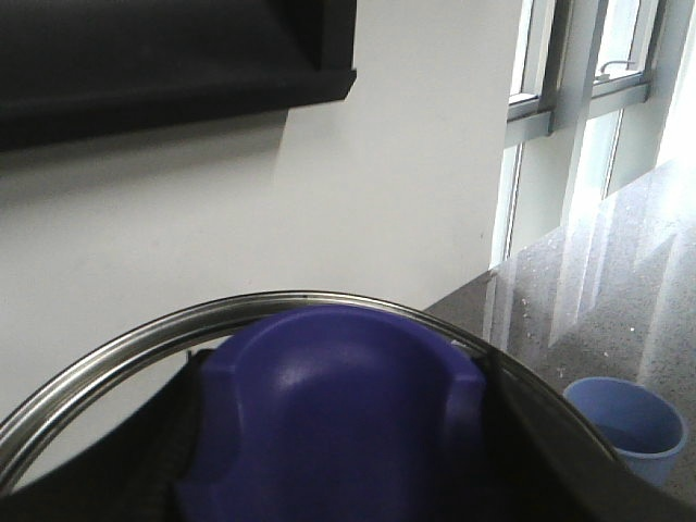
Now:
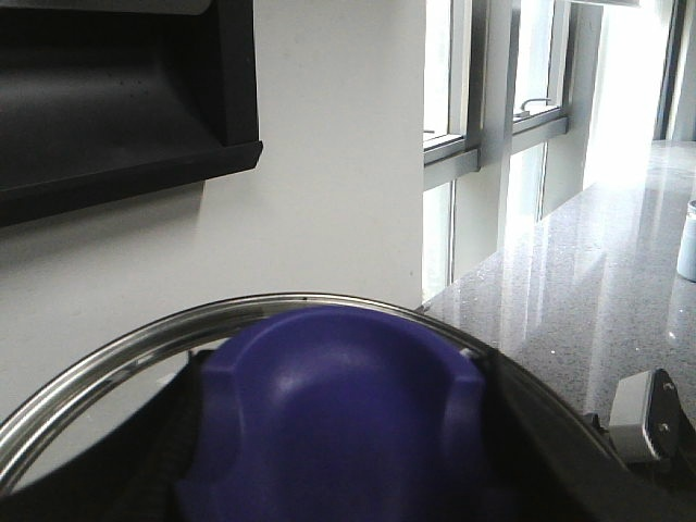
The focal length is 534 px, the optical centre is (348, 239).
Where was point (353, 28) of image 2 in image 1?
out of view
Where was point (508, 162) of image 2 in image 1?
[583, 128]
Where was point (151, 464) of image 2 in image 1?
on the gripper
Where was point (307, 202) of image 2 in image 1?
[387, 147]
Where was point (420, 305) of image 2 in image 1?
[487, 270]
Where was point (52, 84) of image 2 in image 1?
out of view
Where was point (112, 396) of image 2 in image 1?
on the gripper
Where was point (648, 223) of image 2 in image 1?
out of view
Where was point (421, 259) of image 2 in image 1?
[494, 221]
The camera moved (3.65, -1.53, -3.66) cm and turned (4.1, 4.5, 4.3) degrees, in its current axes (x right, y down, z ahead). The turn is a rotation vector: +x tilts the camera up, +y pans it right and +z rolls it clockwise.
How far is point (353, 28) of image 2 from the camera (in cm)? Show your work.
Same point in image 1: out of view, so can't triangulate
Depth by eye: about 59.4 cm
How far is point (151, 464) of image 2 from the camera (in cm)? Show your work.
Same point in image 1: it moves with the camera, so can't triangulate
Depth by eye: about 8.2 cm
